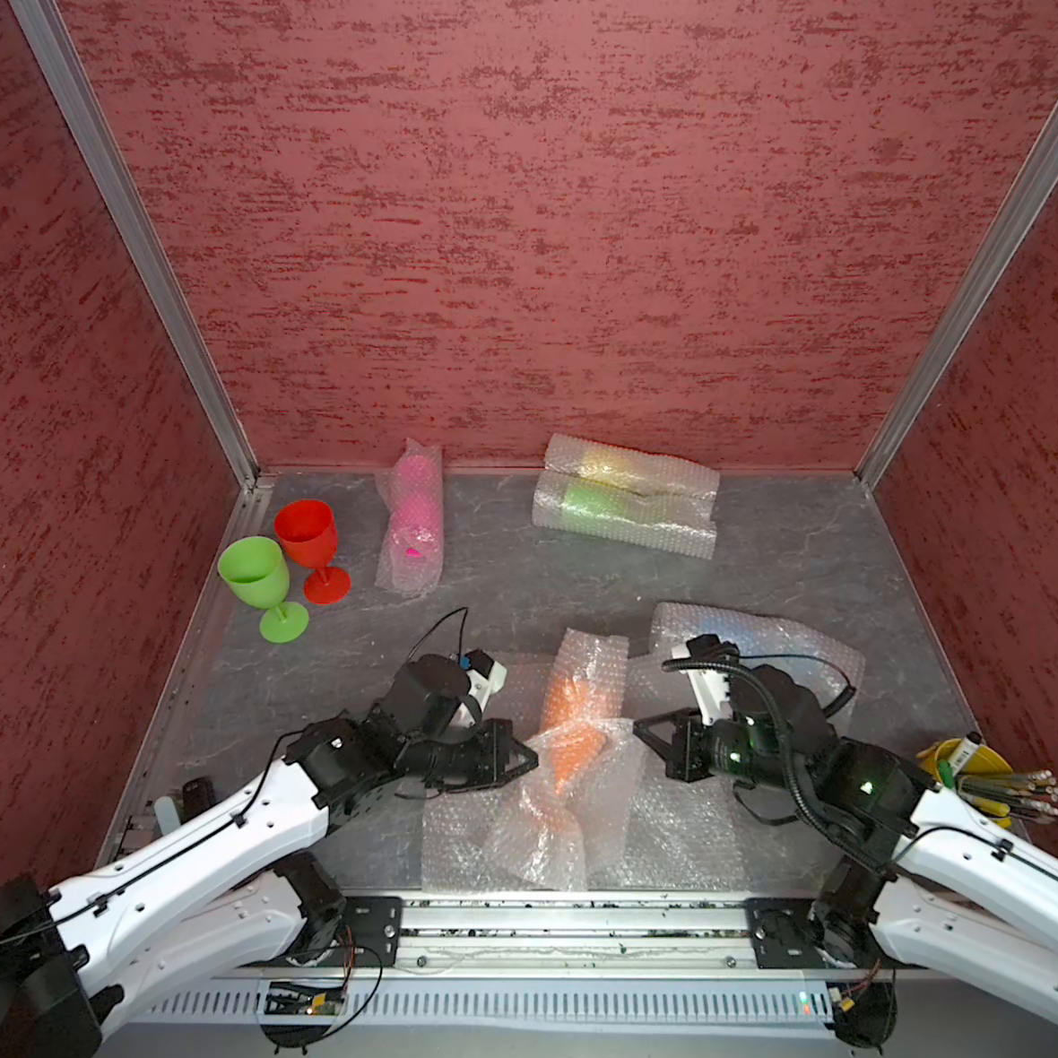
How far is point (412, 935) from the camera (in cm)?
76.5
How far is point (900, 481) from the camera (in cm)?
118.0
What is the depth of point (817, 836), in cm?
83.0
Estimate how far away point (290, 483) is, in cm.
121.6
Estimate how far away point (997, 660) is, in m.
0.940
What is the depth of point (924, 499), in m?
1.113
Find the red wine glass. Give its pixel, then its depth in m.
(307, 530), 0.955 m
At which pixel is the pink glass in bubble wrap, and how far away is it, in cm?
(411, 537), 103.2 cm
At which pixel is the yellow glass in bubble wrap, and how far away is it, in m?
(639, 472), 1.127 m
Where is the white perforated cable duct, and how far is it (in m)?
(799, 1001), 0.719 m
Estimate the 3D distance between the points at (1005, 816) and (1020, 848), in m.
0.302
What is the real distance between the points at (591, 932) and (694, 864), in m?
0.148
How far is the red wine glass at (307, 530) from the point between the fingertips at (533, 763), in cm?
47.4
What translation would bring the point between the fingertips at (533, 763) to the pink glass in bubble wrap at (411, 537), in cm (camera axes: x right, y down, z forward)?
-19.2, -25.9, 28.4
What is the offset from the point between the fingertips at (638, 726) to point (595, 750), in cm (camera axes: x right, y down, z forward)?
-4.9, 3.0, 0.7
